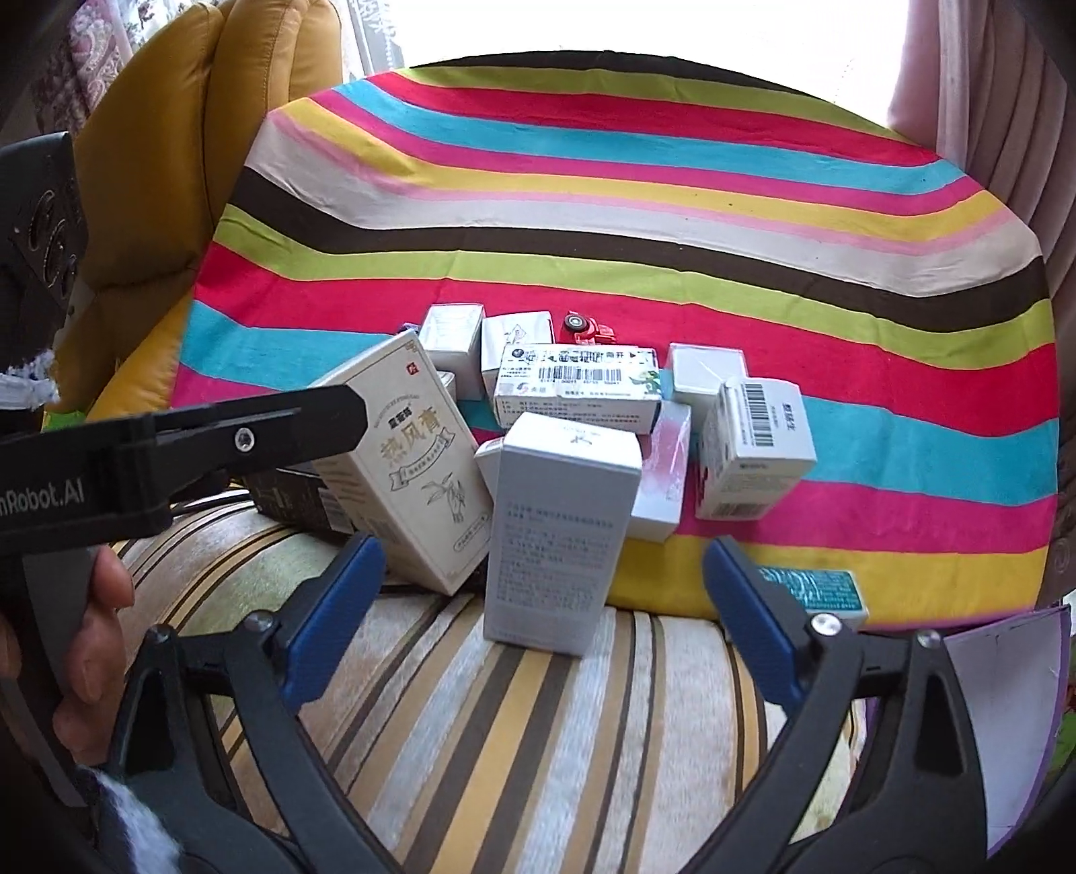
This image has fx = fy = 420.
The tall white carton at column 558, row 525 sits 0.120 m from the camera.
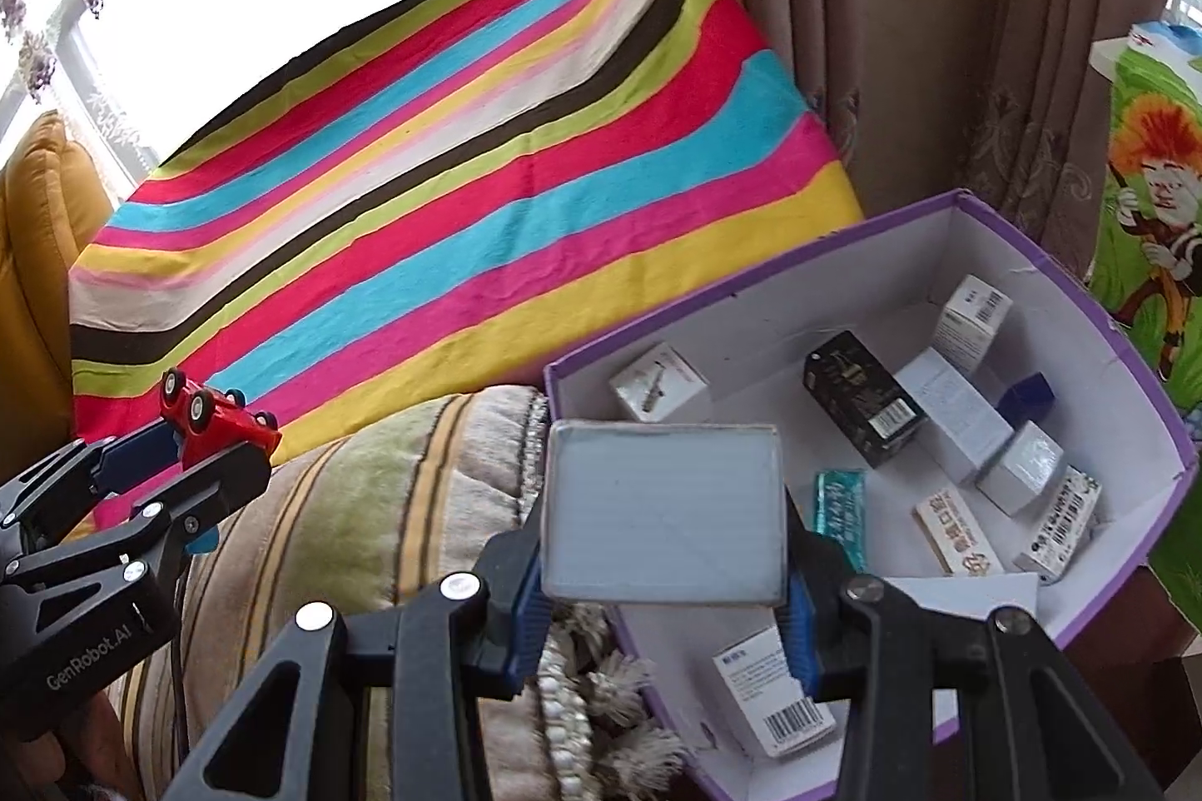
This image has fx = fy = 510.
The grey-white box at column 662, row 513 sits 0.085 m from the camera.
